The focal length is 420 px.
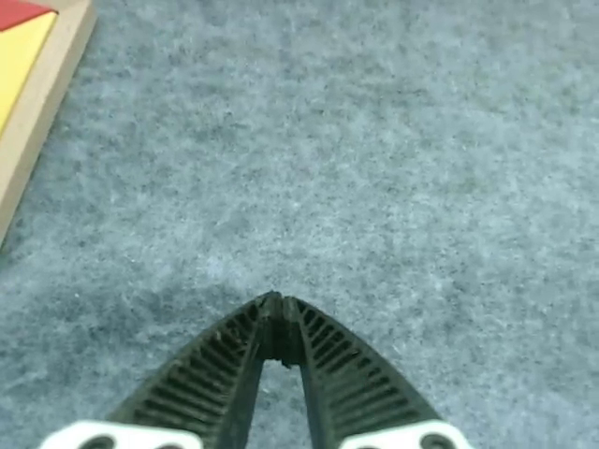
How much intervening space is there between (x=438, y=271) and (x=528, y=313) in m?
0.035

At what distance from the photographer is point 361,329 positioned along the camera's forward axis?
14.7 cm

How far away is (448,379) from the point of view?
145 mm

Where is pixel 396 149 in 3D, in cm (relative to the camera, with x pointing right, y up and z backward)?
(3.4, 3.0, -16.9)

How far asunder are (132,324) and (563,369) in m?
0.150

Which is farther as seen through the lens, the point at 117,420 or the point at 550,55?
the point at 550,55

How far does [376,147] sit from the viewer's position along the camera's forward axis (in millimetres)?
169

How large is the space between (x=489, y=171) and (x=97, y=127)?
15.4cm

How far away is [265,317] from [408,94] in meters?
0.117

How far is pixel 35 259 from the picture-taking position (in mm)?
145

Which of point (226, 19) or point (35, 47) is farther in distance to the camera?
point (226, 19)

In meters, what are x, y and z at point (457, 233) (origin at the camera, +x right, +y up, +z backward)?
(0.056, -0.003, -0.161)

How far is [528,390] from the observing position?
14.6cm

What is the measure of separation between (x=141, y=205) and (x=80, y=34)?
77mm

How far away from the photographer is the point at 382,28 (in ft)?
0.613

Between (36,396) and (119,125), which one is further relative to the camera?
(119,125)

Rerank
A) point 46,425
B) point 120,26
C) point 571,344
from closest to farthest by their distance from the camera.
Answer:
1. point 46,425
2. point 571,344
3. point 120,26

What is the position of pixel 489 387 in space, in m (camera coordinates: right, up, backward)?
(0.062, -0.056, -0.146)

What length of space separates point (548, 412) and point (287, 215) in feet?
0.372

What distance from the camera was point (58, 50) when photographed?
16.1 centimetres

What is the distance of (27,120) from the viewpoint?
151mm

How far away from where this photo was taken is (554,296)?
157 mm

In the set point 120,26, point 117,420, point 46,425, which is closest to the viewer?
point 117,420
